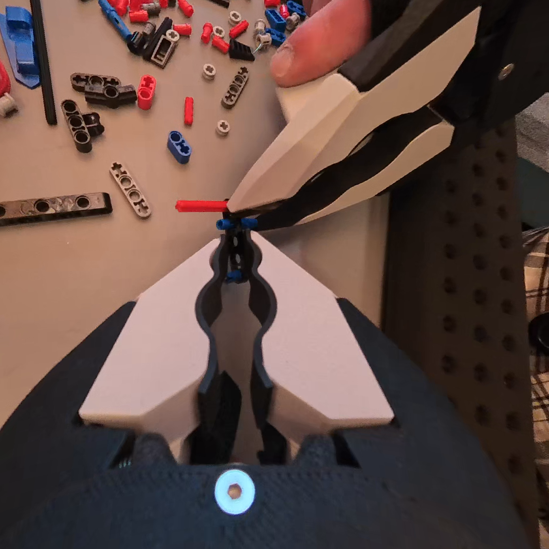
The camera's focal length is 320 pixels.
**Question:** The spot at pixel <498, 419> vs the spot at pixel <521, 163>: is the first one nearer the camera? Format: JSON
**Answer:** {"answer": true}

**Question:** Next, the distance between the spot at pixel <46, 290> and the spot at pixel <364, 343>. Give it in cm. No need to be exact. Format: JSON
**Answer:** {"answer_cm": 13}

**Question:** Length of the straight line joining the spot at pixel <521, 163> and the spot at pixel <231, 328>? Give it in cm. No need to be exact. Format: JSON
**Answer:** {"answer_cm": 49}

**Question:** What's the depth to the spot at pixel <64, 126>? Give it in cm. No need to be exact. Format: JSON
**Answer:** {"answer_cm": 14}

